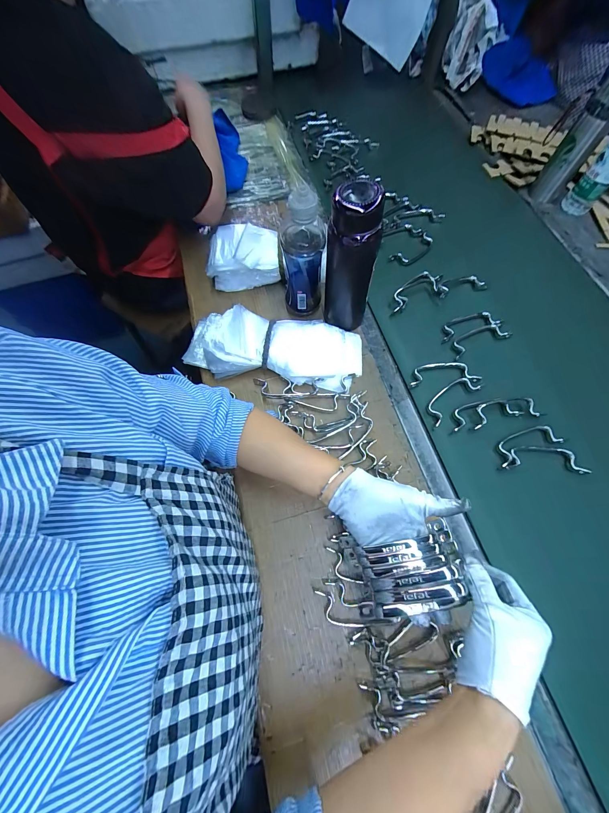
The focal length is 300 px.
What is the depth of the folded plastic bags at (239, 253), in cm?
60.3
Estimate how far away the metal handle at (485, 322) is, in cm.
57.3
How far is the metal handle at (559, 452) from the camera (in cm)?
47.3
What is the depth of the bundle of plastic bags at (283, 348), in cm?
53.5
